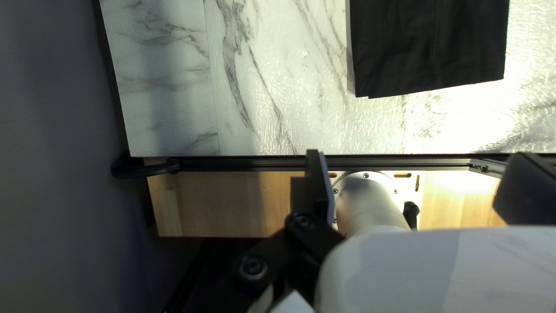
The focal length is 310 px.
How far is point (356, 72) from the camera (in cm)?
44.0
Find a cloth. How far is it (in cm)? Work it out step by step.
Pixel: (429, 43)
Edge pixels: (351, 49), (505, 49)
Apparent span = 505 − 351 = 154 px
Actual span ≈ 20.2 cm
Depth = focal length × actual span / apparent span = 310 × 20.2 / 154 = 40.7 cm
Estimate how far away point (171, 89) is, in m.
0.494
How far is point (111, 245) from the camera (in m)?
0.522
